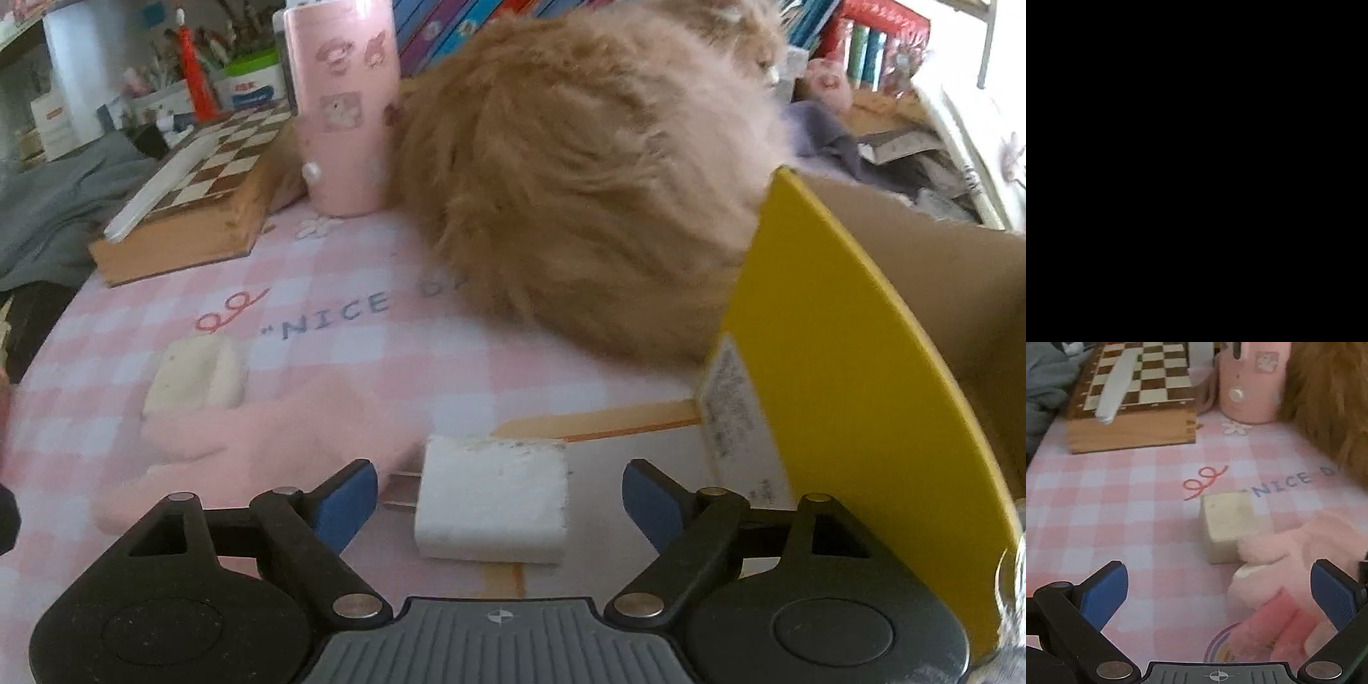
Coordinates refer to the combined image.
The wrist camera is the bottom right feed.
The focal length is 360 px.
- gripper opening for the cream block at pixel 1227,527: 1.8 inches
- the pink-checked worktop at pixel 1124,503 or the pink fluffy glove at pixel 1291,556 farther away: The pink-checked worktop
